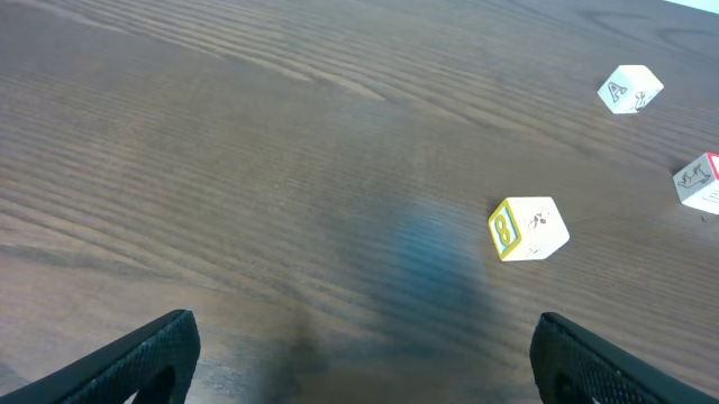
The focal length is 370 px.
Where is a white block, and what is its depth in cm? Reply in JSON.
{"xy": [633, 85], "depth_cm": 30.8}
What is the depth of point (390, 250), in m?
0.221
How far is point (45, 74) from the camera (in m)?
0.261
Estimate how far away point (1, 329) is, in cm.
17.0
